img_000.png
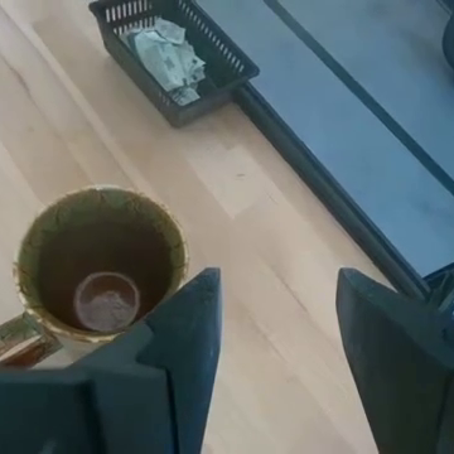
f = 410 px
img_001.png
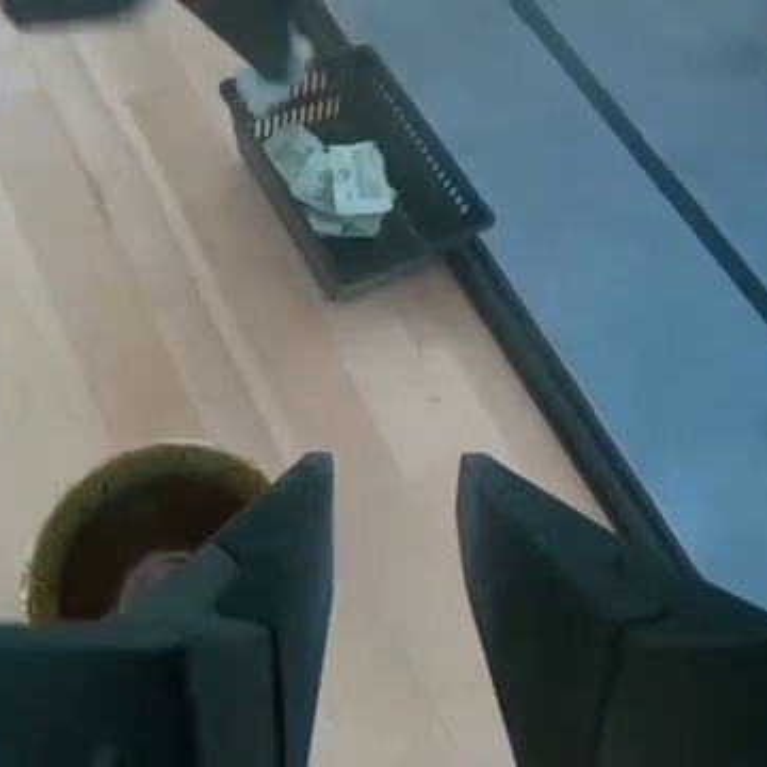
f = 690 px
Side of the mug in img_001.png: left.
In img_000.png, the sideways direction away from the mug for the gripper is right.
